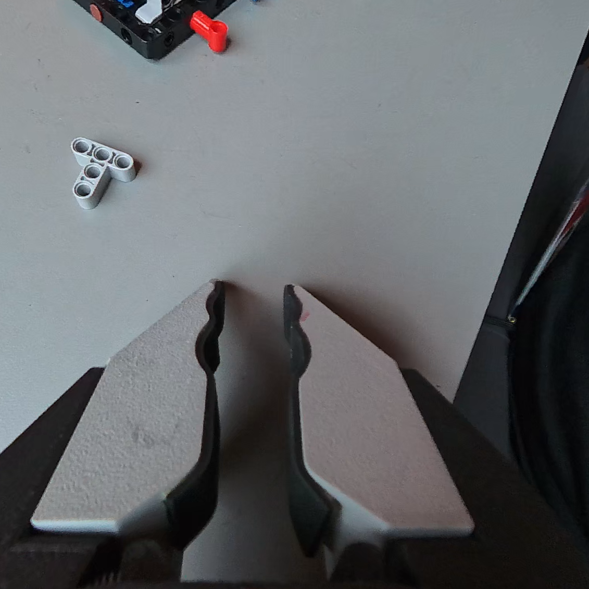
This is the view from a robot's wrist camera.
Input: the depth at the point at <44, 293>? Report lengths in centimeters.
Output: Estimated at 13.9 centimeters.
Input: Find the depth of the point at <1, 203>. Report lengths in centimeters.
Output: About 14.5 centimeters from the camera.
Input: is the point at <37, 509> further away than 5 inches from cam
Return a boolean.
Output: false
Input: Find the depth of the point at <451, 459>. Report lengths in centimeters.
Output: Maybe 7.5 centimeters.
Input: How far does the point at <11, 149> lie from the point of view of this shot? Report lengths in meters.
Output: The point at <11, 149> sits about 0.153 meters away.
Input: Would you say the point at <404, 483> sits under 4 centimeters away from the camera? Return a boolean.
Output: false
